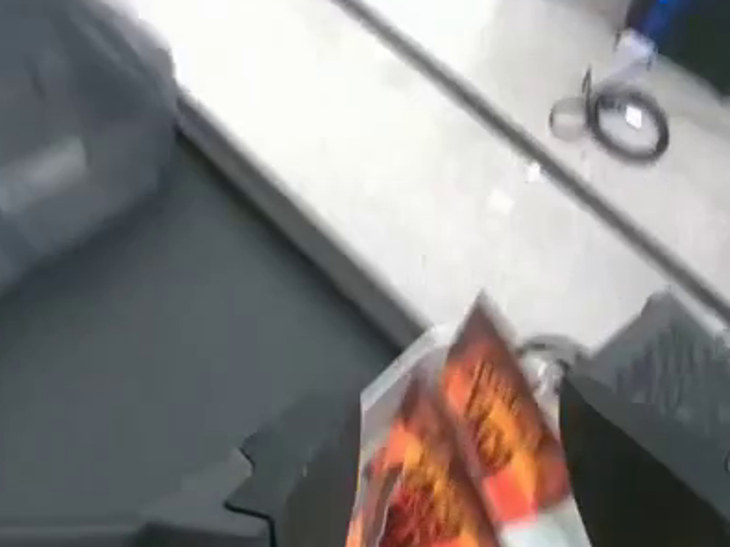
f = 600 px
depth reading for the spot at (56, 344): 1.1 feet
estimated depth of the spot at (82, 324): 1.1 feet
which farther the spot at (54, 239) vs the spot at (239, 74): the spot at (239, 74)
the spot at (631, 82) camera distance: 6.5 feet
